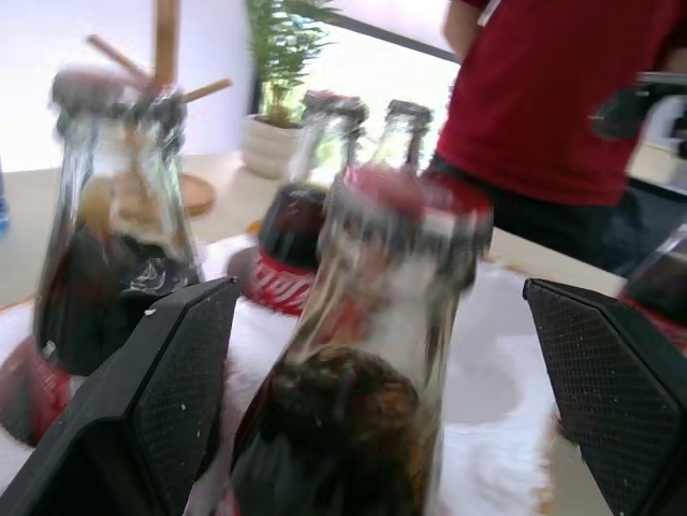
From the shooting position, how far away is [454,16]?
87.9 cm

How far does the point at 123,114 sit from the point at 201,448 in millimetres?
83

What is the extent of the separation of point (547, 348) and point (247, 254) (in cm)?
15.3

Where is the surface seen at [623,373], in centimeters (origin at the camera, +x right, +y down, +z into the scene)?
(4.5, 1.8, 6.7)

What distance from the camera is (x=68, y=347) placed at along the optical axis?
0.381 feet

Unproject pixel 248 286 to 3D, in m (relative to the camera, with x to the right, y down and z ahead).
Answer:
(-0.044, 0.013, 0.197)

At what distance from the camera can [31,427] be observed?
116mm

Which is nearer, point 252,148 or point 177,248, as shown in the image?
point 177,248

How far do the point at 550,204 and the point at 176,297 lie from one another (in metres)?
0.94

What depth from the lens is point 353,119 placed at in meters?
0.18

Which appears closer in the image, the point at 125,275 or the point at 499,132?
the point at 125,275

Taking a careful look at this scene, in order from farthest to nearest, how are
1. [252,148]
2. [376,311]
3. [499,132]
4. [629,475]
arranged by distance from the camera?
1. [499,132]
2. [252,148]
3. [376,311]
4. [629,475]

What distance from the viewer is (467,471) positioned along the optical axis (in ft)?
0.44

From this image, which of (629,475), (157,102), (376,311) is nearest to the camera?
(629,475)

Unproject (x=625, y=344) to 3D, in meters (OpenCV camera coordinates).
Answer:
(0.045, 0.014, 0.068)

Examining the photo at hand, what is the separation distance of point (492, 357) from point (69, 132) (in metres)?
0.19

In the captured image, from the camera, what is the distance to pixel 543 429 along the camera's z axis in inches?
6.08

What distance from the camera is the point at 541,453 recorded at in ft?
0.47

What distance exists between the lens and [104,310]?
0.12 metres

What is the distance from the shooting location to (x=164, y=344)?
0.220 ft

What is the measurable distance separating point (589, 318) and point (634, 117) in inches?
9.03

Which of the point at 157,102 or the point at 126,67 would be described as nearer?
the point at 157,102

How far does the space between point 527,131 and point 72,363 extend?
897mm
